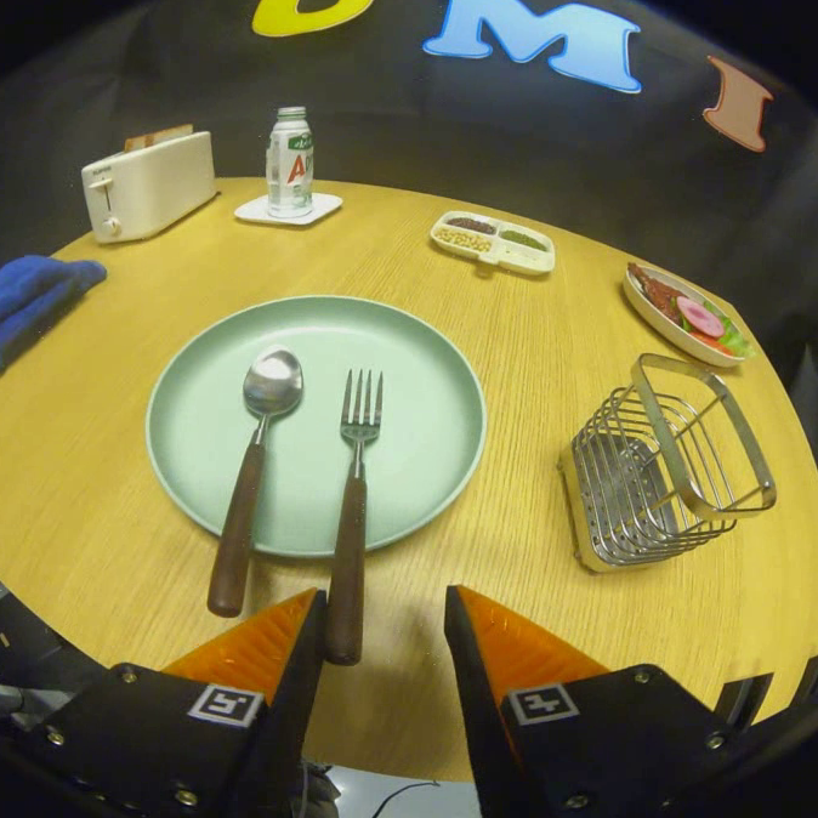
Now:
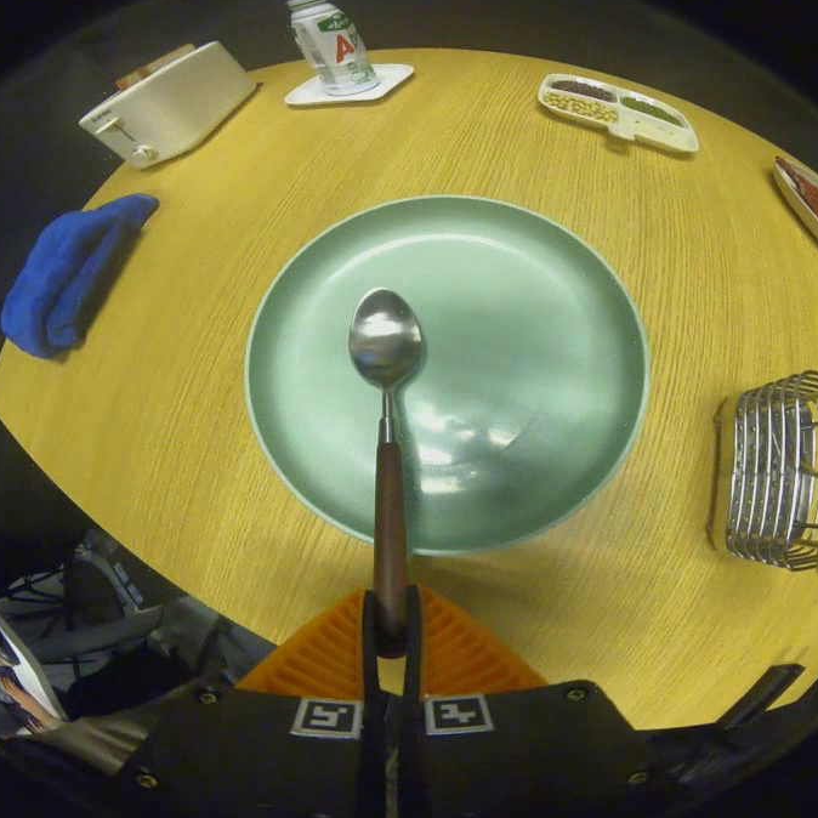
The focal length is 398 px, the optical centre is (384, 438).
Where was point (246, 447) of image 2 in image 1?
[123, 482]
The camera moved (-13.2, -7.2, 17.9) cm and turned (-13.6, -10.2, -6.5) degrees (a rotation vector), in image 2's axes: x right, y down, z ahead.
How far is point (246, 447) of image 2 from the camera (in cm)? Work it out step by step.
Match in image 1: (123, 482)
Lens distortion: too large to triangulate
Depth by eye ≈ 23.2 cm
